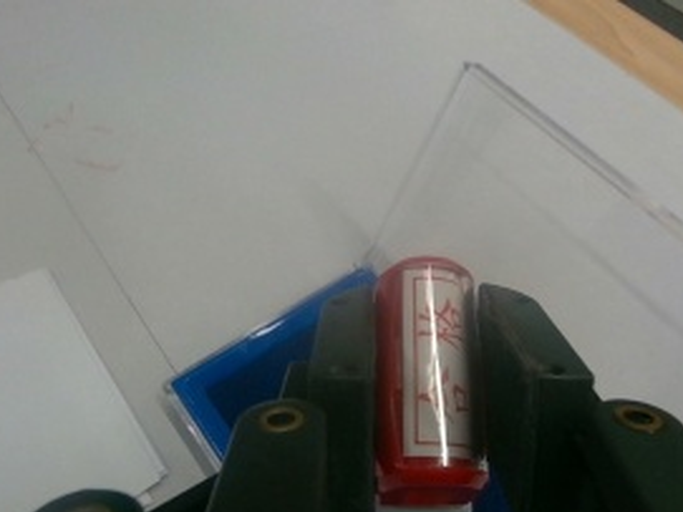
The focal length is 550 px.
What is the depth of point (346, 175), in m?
0.26
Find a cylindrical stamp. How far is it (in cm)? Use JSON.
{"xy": [432, 467], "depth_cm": 8.4}
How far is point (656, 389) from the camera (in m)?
0.21
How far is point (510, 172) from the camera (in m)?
0.18
